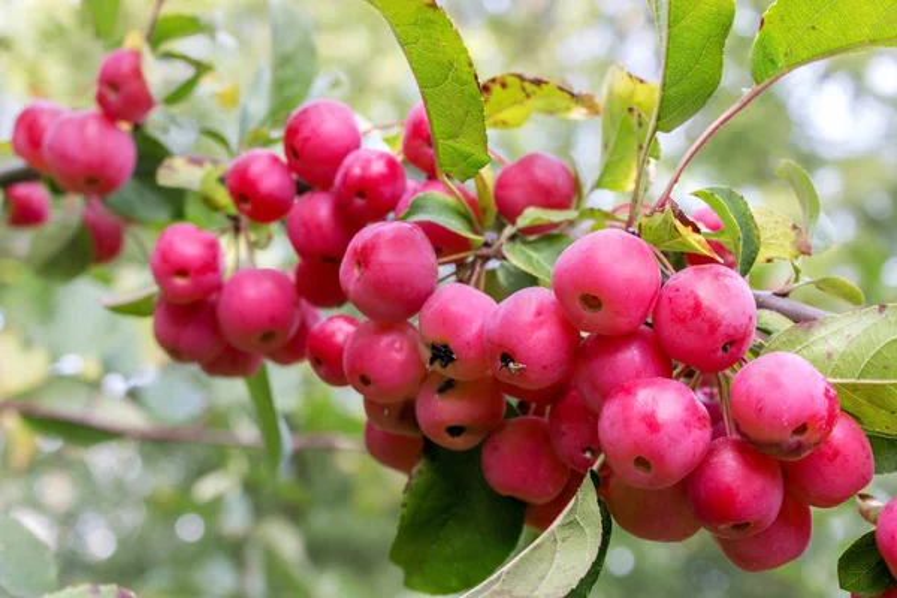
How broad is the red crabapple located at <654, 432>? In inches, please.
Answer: To fit around the red crabapple located at <654, 432>, the fingers should spread 1.0 inches.
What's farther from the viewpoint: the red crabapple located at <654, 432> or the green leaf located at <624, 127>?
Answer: Of the pair the red crabapple located at <654, 432> and the green leaf located at <624, 127>, the one farther out is the green leaf.
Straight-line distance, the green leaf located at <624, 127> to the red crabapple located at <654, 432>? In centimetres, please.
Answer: The straight-line distance between the green leaf located at <624, 127> and the red crabapple located at <654, 432> is 10.9 centimetres.
